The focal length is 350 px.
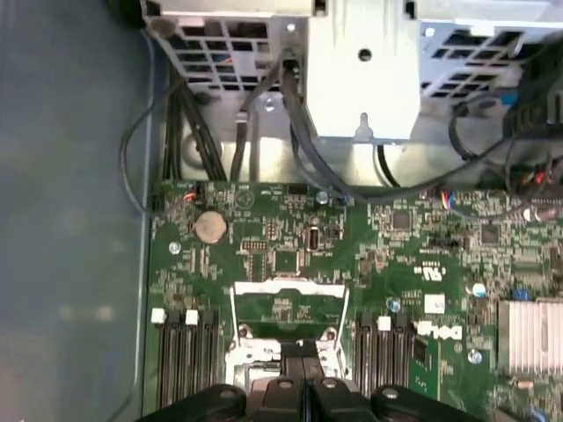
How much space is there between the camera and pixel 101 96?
165 millimetres

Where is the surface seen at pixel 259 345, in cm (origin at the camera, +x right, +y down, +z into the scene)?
(-1.2, 7.9, 20.9)

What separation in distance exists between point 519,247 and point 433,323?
7.5 centimetres

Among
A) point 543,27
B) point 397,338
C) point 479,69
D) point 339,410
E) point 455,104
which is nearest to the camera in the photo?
point 339,410

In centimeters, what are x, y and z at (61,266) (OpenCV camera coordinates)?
(-8.6, 2.1, 13.7)

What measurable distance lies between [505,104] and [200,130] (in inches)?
7.86

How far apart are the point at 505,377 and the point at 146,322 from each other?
23.2 cm

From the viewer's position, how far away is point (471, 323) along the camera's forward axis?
0.726 ft

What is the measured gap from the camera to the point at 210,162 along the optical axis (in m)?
0.24

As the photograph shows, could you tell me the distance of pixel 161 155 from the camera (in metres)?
0.24

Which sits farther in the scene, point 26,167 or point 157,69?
point 157,69

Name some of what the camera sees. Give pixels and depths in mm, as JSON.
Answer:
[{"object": "green board", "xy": [265, 229], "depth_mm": 227}, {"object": "cpu cover", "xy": [265, 287], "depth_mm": 223}]

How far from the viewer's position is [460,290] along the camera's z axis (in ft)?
0.73

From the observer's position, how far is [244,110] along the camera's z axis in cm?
24.2

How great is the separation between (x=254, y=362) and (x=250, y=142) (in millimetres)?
144

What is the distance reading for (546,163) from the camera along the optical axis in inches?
8.67

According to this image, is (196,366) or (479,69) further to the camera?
(196,366)

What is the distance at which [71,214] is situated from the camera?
14.3 centimetres
